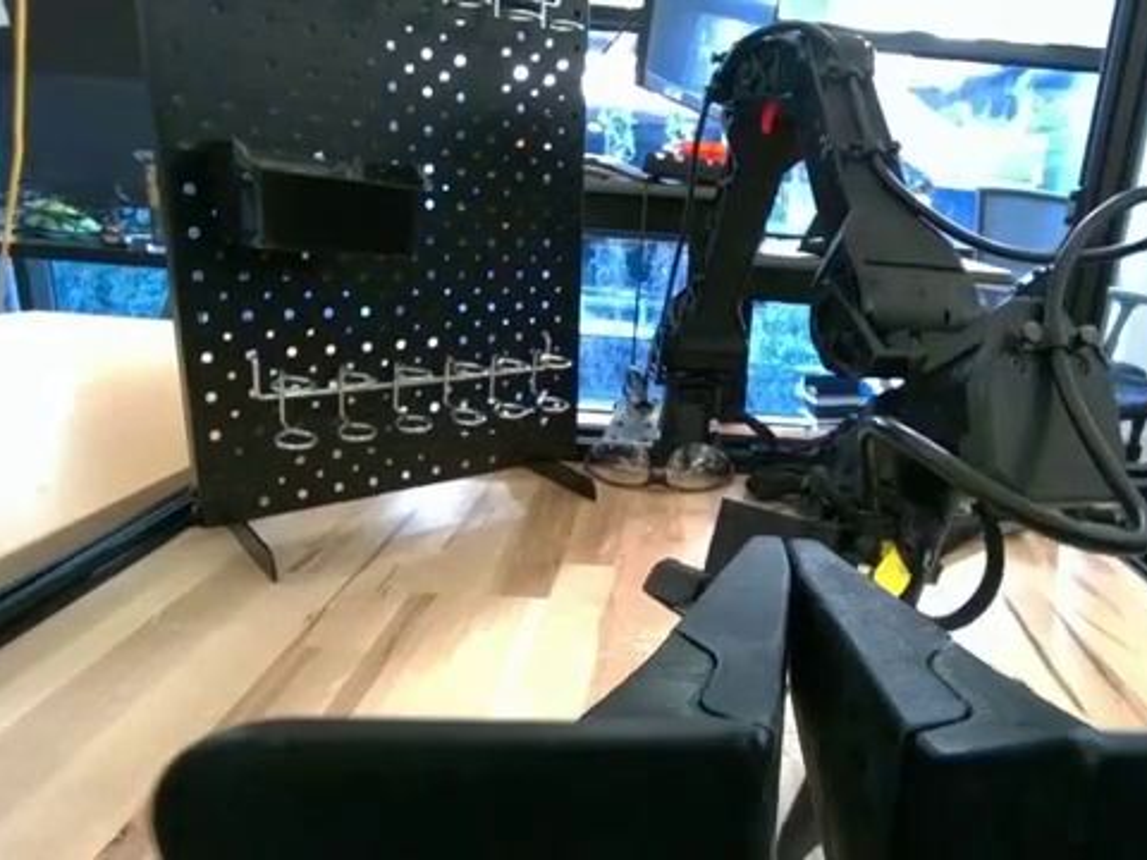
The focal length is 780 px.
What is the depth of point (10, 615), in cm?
41.5
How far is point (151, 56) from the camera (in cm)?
42.9
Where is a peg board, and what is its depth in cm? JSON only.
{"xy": [428, 84], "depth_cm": 52.9}
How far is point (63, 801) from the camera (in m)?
0.31
